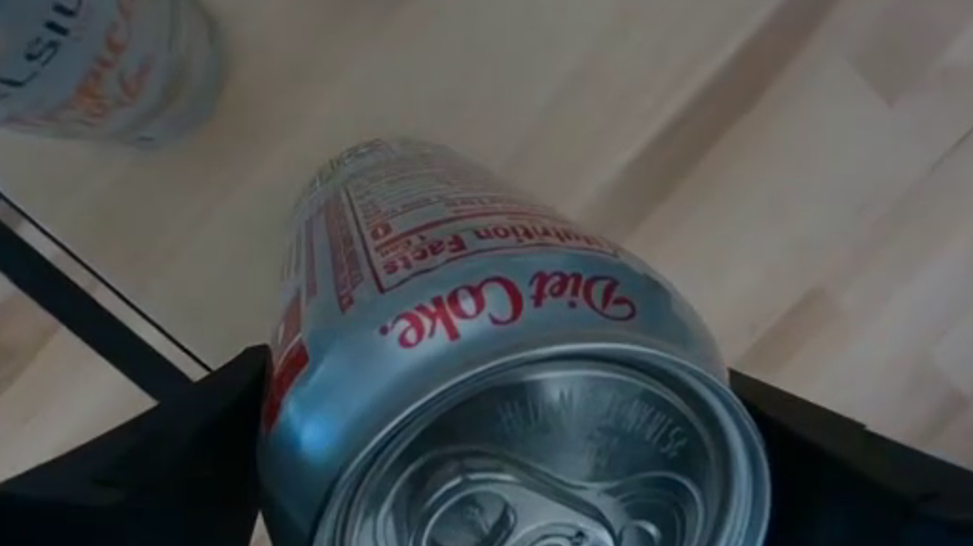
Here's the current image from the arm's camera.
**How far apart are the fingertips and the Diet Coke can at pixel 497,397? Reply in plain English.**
The gap is 4.5 centimetres.

